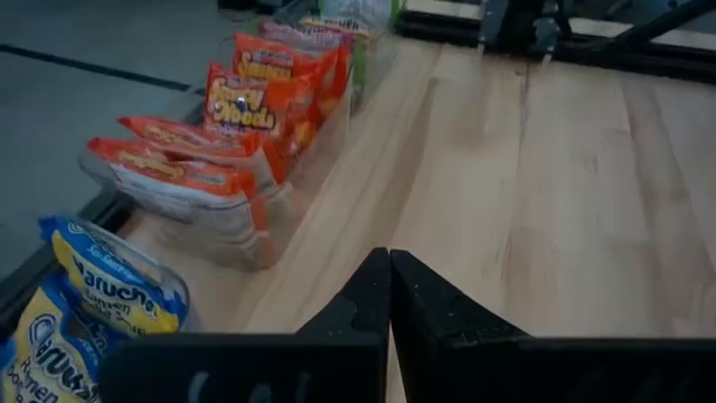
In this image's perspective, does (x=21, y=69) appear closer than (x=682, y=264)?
No

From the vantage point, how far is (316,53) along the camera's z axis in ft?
1.34

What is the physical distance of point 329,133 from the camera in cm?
42.7

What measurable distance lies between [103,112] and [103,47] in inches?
32.03

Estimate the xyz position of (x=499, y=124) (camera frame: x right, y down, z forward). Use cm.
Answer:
(18.8, -10.8, 48.9)

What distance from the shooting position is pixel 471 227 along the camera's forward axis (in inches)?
14.84

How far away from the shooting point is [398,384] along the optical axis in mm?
279

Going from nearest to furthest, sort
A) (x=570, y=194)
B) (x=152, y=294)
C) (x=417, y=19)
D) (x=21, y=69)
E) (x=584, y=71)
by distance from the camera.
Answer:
(x=152, y=294)
(x=570, y=194)
(x=584, y=71)
(x=417, y=19)
(x=21, y=69)

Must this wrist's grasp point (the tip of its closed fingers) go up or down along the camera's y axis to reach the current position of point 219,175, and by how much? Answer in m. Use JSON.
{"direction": "up", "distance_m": 0.041}

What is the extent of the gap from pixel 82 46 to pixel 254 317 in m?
2.97

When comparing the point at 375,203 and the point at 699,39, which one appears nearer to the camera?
the point at 375,203

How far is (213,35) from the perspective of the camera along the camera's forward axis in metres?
2.51

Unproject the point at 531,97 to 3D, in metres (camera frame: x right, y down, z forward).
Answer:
(0.253, -0.157, 0.530)

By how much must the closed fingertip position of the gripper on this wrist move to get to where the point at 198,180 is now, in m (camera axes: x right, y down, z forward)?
(-0.131, -0.037, 0.160)

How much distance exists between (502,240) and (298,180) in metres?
0.23

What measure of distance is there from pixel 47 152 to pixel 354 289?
2.22m

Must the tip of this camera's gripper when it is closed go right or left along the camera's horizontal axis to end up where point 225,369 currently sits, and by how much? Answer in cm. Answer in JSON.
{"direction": "left", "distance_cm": 2.3}

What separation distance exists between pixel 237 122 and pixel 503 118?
0.35m

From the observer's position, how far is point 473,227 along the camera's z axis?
377mm

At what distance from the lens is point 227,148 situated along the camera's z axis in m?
0.29

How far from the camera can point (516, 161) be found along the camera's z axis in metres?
0.44

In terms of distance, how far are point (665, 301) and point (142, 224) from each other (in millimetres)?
511

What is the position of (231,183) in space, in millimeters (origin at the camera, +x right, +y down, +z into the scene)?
(-95, -16, 266)

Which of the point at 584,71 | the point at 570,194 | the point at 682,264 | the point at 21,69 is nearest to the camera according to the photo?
the point at 682,264

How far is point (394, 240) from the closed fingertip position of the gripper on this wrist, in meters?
0.26

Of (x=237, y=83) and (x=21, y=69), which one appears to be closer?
(x=237, y=83)

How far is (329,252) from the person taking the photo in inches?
14.10
